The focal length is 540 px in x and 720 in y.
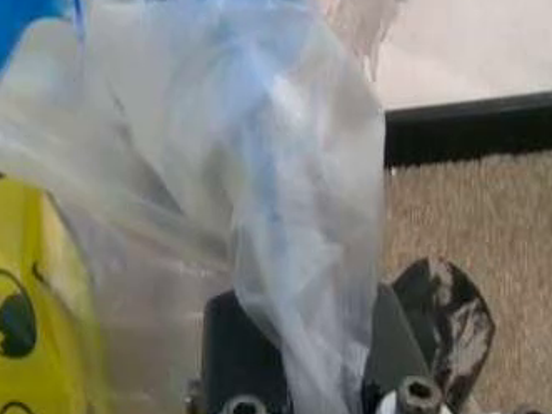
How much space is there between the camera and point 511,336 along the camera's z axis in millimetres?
435

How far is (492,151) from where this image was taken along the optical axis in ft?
1.662

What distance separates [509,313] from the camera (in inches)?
17.49

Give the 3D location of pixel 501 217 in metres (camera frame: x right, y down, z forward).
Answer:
(0.192, 0.008, 0.485)

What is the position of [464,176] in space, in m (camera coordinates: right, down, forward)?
(0.168, -0.020, 0.509)

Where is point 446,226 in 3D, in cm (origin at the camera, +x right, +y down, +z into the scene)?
(14.7, 1.4, 48.9)

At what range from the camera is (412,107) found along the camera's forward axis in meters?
0.485

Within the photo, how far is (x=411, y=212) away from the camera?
19.67 inches

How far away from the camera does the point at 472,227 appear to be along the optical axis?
48.5 cm

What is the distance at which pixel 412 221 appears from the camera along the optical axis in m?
0.496

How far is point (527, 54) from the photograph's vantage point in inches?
17.75

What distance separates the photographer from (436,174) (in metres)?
0.514
